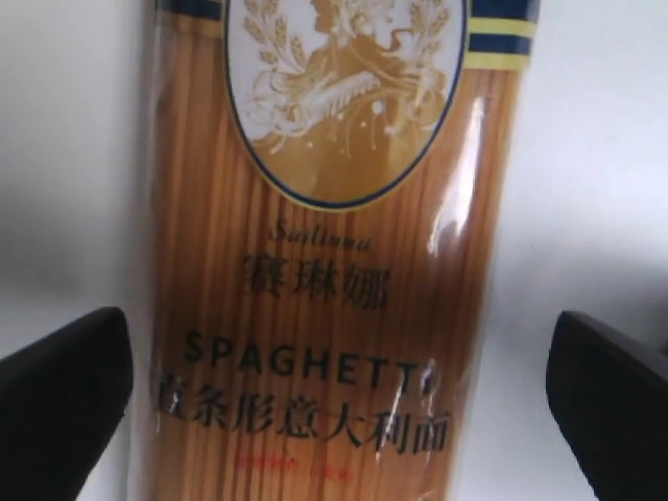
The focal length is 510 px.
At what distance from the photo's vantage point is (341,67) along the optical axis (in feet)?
0.380

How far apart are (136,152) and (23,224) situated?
39mm

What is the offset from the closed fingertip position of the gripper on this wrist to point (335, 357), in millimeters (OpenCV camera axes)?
(-1, -3, 4)

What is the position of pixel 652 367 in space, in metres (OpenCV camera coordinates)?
(0.055, 0.024, 0.090)

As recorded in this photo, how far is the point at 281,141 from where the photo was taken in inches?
4.66

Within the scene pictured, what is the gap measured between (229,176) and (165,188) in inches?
0.67

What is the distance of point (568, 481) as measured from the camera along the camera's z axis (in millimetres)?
170

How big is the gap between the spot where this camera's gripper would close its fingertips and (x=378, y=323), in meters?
0.015

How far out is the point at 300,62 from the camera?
11.6cm

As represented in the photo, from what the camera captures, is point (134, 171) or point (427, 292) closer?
point (427, 292)

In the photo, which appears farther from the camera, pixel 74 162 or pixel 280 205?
pixel 74 162

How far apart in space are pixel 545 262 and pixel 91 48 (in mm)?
145

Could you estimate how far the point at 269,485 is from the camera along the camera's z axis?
131 millimetres

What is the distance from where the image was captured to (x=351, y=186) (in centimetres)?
12.0

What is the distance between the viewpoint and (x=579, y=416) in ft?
0.351

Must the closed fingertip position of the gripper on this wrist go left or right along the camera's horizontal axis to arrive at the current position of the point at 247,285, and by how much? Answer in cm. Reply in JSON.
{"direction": "left", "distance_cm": 2.2}

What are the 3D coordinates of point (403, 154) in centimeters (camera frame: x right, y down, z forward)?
(1.6, -1.7, 11.9)

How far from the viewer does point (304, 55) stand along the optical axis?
11.6 cm

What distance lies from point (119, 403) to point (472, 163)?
0.321 feet

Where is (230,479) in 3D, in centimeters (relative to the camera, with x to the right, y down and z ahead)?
(-2.6, 6.3, 13.1)

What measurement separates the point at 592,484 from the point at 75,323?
0.356 feet

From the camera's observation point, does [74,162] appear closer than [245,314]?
No

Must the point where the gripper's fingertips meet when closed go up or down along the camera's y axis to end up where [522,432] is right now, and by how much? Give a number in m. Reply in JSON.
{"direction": "down", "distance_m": 0.031}

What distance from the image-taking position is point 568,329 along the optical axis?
4.37 inches

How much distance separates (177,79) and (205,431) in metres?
0.086
